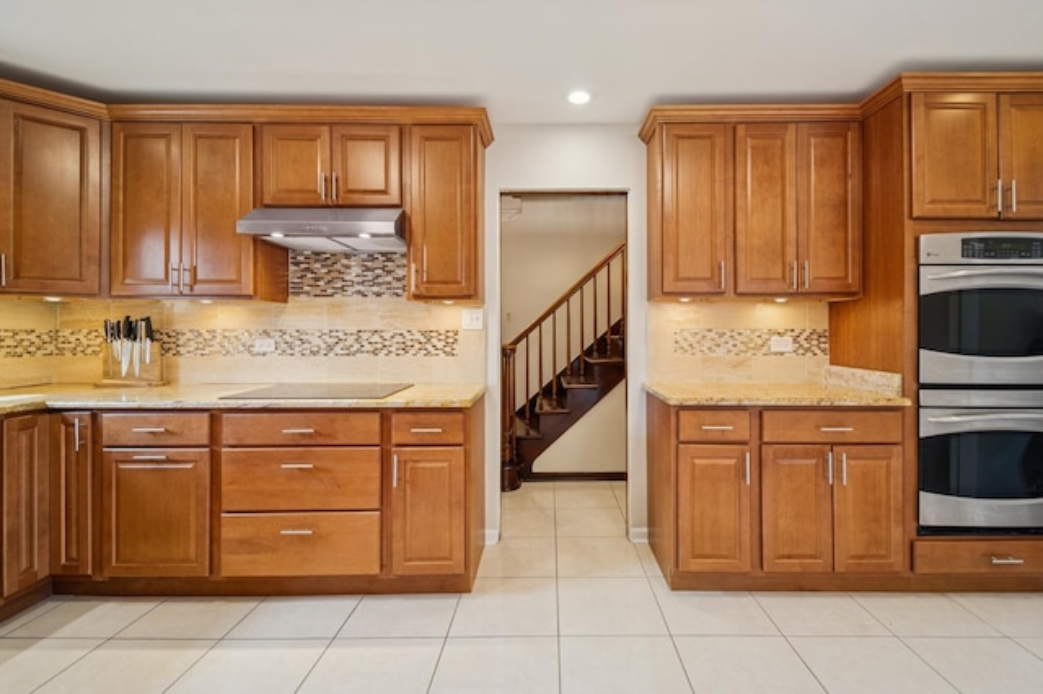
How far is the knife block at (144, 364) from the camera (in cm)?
295.5
